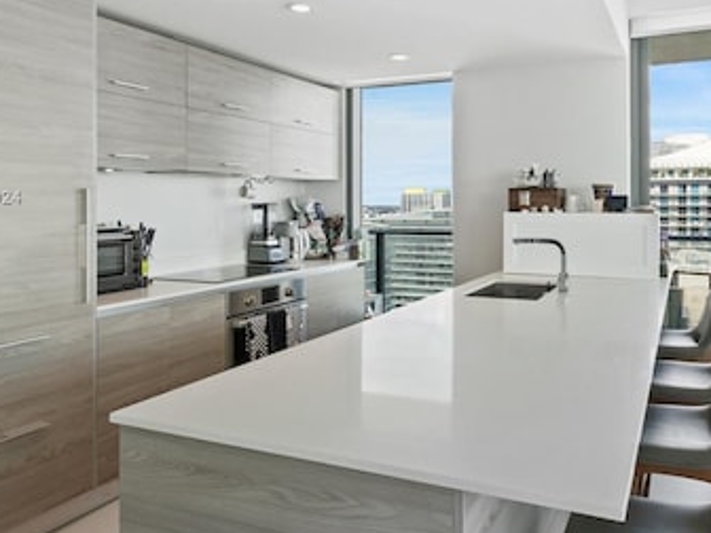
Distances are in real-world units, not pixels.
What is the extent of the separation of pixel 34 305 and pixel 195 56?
5.77ft

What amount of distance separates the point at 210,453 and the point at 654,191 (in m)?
3.71

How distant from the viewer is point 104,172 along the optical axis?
3.55m

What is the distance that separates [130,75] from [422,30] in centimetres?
156

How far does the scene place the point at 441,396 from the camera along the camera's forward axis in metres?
1.52

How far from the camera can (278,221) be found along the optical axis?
4.99m

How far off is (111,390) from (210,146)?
60.9 inches

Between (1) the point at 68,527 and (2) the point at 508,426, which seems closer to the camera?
(2) the point at 508,426

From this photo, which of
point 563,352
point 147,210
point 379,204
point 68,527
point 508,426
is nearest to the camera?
point 508,426

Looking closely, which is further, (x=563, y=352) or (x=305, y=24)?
(x=305, y=24)

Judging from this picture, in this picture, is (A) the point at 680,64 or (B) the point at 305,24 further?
(A) the point at 680,64

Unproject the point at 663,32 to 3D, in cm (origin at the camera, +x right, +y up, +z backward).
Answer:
(208, 158, -382)

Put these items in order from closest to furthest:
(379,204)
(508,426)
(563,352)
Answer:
(508,426) < (563,352) < (379,204)

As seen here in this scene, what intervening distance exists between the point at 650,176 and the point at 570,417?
3.28 metres

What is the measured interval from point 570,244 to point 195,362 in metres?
2.34

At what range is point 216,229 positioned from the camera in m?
4.43

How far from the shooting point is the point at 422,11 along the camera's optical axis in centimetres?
297

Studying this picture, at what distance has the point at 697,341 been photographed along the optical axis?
2.84m

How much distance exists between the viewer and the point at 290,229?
193 inches

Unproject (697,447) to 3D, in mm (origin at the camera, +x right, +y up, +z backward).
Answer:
(1014, -532, -1786)

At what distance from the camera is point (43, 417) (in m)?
2.65

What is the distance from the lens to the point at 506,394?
1520mm

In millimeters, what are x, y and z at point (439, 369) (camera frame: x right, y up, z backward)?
(243, -282, -1762)
